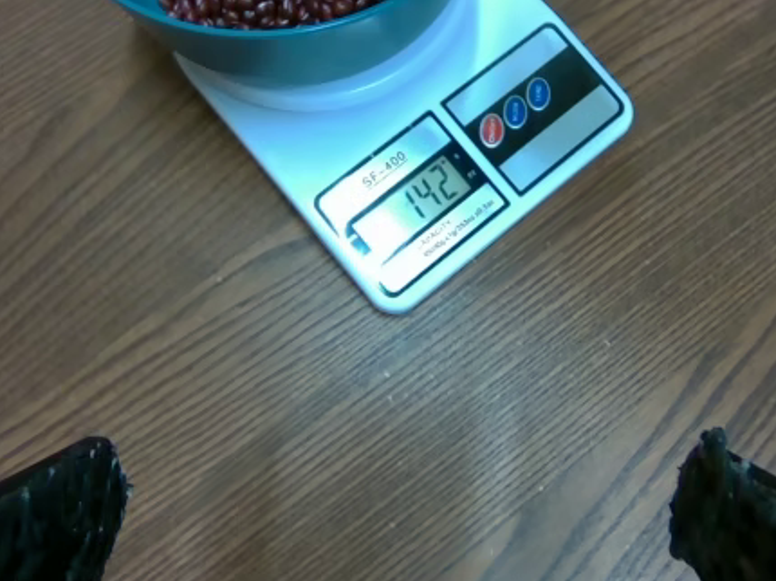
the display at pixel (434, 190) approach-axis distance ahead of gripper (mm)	176
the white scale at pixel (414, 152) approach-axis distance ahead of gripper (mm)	185
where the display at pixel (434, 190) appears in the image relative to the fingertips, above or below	above
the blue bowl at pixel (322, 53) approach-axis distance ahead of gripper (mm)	142
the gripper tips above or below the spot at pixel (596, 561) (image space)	above
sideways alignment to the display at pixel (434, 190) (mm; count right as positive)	11
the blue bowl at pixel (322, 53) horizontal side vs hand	left
